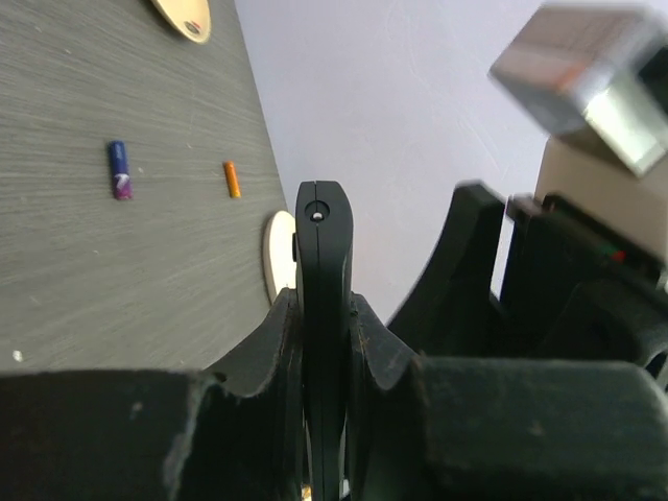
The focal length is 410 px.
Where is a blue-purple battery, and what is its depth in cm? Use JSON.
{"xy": [121, 183], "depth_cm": 29.0}
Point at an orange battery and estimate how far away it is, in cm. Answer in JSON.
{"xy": [231, 172], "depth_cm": 48.5}
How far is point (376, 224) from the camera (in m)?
0.721
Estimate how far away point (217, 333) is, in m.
0.386
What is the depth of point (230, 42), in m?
0.601
